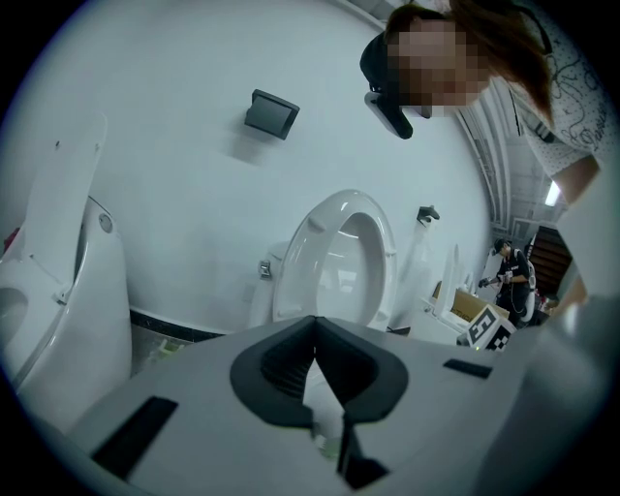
What depth would a depth sensor at the camera report for point (327, 294), in centimetres? A rough figure will do. Tell me briefly.
Its depth is about 36cm.
the depth at point (273, 288), in centimetres? A rough figure will do. Tell me briefly.
Looks like 31cm.
How far is point (188, 201) to point (340, 164), in centimetres? A rough figure will do. Tell me briefly.
Around 64cm.
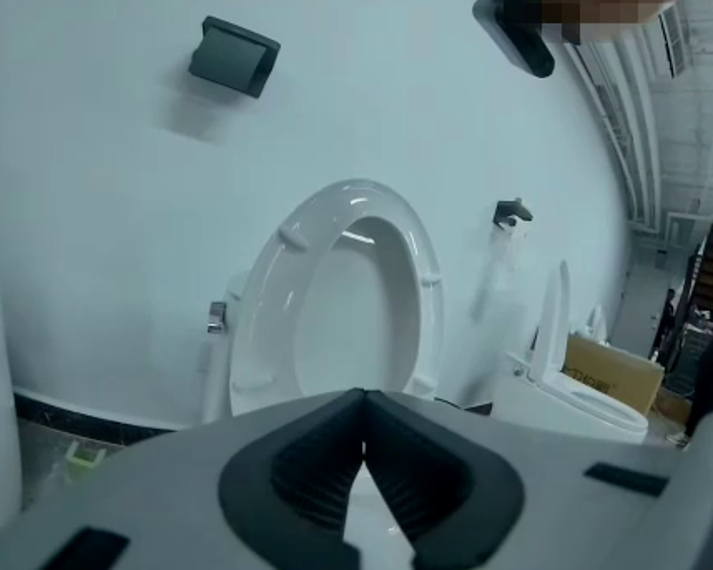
What depth would a depth sensor at the camera report for point (570, 168), in centimetres? A rough figure will do. Tell me briefly.
Its depth is about 126cm.
the depth at point (492, 338), in centimetres? A rough figure will do. Tell me briefly.
Looks like 117cm.
How far is point (324, 155) to point (457, 265), in centimetres? A rough figure will do. Tell me briefly.
Around 63cm.
